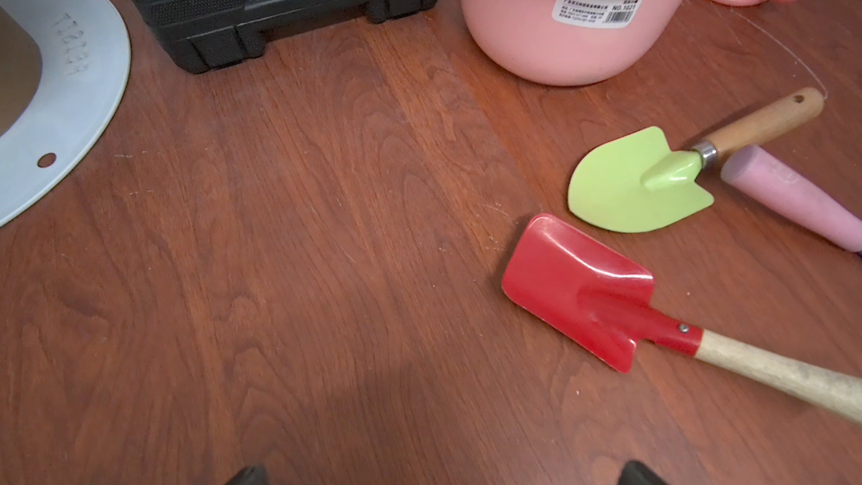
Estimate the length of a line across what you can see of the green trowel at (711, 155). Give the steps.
Physical size ~ 18.3 cm
Edge pixels: (569, 209), (810, 119)
Apparent size = sqrt((810 - 569)**2 + (209 - 119)**2) = 257 px
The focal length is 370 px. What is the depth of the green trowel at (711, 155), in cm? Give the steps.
Distance = focal length * physical size / apparent size = 370 * 18.3 / 257 = 26.3 cm
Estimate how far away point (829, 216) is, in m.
0.237
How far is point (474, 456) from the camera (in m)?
0.200
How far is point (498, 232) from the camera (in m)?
0.251
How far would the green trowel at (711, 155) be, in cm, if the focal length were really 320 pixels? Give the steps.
Distance = focal length * physical size / apparent size = 320 * 18.3 / 257 = 22.8 cm
